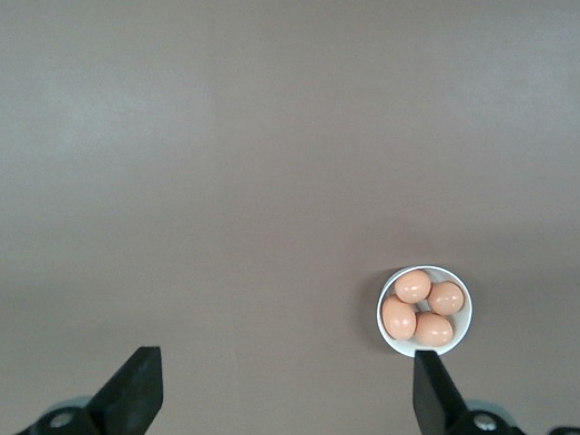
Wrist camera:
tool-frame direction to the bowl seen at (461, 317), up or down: down
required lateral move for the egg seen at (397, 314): right
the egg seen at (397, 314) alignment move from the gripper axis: right: 11 centimeters / down: 12 centimeters
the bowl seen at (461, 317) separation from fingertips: 42 centimeters
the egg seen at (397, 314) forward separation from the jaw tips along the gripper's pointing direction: 35 centimeters
